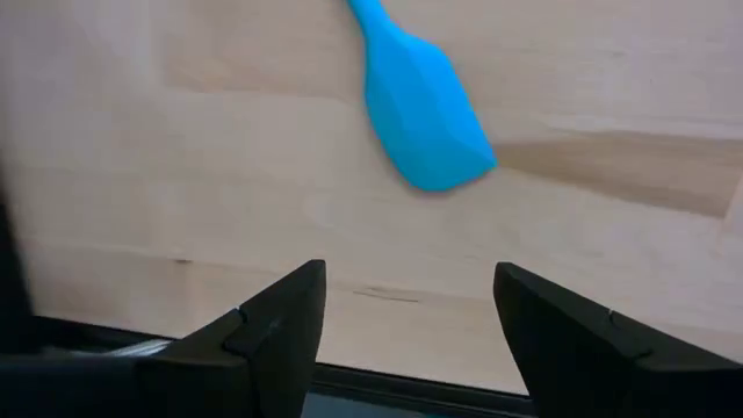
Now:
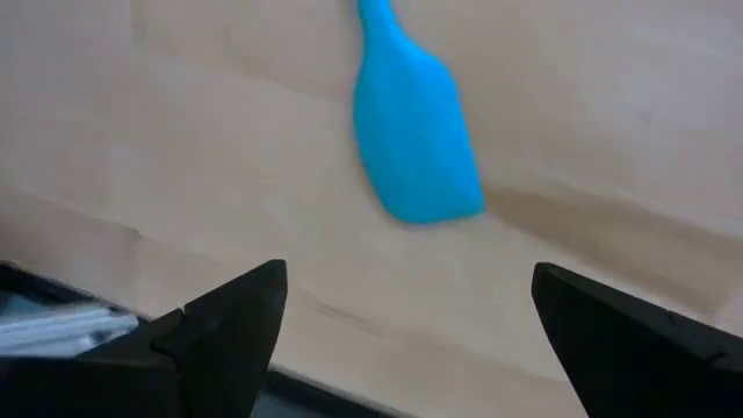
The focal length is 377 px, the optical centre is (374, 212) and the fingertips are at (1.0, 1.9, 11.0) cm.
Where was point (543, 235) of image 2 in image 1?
[554, 175]
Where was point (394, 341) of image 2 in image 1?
[432, 307]
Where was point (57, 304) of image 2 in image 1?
[123, 346]
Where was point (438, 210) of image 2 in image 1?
[456, 175]
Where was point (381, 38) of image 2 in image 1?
[379, 36]
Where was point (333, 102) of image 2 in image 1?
[348, 101]
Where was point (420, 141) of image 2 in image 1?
[430, 117]
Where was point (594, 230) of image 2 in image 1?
[597, 161]
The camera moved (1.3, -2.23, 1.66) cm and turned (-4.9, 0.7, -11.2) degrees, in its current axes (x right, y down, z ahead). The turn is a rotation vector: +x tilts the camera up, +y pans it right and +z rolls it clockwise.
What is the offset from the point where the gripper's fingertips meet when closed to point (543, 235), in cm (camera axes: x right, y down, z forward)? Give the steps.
Same point in image 1: (554, 175)
Lens distortion: small
Without the rotation = (554, 175) rotated by (4.9, -0.7, 11.2) degrees = (557, 178)
Disparity in y = 178 − 235 = -57 px
Pixels from centre = 178 − 212 = -34 px
Depth = (focal length × move down − pixels from centre × move ahead) / disparity = (377 × (-2.23) − (-34) × 1.66) / (-57) = (-840.71 − (-56.44)) / (-57) = -784.27 / (-57) = 13.8 cm
Right of the camera = (x − centre x) × depth / focal length = (543 − 374) × 13.8 / 377 = 6.2 cm
Down from the camera = (y − centre y) × depth / focal length = (235 − 212) × 13.8 / 377 = 0.8 cm
From the fingertips = (right, down, depth) − fingertips = (6.2, 0.8, 13.8) − (1.0, 1.9, 11.0) = (5.2, -1.1, 2.8) cm
Between the fingers? no
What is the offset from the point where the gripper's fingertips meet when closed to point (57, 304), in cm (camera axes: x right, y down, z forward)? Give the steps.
Same point in image 1: (123, 346)
Lens distortion: small
Without the rotation = (123, 346) rotated by (4.9, -0.7, 11.2) degrees = (104, 261)
Disparity in x = 104 − 57 = 47 px
Pixels from centre = 104 − 374 = -270 px
Depth = (focal length × move right − pixels from centre × move ahead) / disparity = (377 × 1.3 − (-270) × 1.66) / 47 = (490.1 − (-448.2)) / 47 = 938.3 / 47 = 20.0 cm
Right of the camera ≈ -17.1 cm
Down from the camera ≈ 5.0 cm
From the fingertips = (right, down, depth) − fingertips = (-17.1, 5.0, 20.0) − (1.0, 1.9, 11.0) = (-18.1, 3.1, 9.0) cm
Between the fingers? no
